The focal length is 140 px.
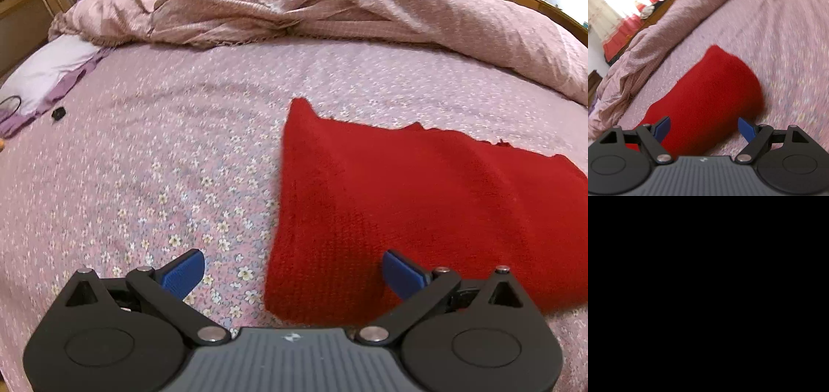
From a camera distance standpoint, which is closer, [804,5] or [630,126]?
[804,5]

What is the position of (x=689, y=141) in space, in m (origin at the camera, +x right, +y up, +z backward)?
(-0.026, -0.062, -0.186)

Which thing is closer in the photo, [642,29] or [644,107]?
[644,107]

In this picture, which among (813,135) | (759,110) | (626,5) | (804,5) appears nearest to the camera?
(813,135)

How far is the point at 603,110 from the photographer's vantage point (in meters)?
0.638

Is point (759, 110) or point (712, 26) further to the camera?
point (712, 26)

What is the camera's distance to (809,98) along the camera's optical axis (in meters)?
0.135

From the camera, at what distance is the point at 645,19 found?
203.1cm

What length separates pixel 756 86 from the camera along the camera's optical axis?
17.2 centimetres

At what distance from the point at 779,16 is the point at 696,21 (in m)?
0.444

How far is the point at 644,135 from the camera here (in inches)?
3.02

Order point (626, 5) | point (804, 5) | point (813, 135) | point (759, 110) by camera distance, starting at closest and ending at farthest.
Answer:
point (813, 135)
point (759, 110)
point (804, 5)
point (626, 5)

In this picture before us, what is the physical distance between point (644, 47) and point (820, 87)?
26.76 inches

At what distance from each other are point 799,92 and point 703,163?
0.156 meters

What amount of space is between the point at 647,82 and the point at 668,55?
17.7cm

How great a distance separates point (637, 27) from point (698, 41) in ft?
7.737

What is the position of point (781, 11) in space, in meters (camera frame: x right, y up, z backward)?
(0.175, 0.196, -0.239)

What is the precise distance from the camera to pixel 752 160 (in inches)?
2.24

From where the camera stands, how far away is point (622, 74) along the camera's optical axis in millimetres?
598

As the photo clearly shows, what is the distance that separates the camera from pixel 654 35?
22.24 inches

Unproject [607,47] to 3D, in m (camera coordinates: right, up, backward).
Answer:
(-1.945, 0.918, -1.969)

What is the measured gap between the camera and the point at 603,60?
2.007 m

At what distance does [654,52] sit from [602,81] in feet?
2.646
